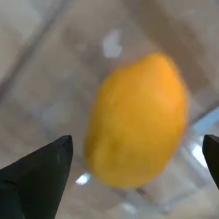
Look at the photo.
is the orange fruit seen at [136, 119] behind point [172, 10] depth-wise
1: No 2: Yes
1
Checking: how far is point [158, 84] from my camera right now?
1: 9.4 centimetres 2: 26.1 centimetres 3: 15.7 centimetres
1
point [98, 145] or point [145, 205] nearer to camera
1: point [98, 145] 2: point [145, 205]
1
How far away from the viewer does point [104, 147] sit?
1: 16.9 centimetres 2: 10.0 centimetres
2
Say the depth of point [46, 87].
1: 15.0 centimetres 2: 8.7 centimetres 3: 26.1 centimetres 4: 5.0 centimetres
1
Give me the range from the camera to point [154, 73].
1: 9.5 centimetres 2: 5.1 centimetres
1
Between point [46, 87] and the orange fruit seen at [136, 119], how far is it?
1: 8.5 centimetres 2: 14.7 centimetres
1
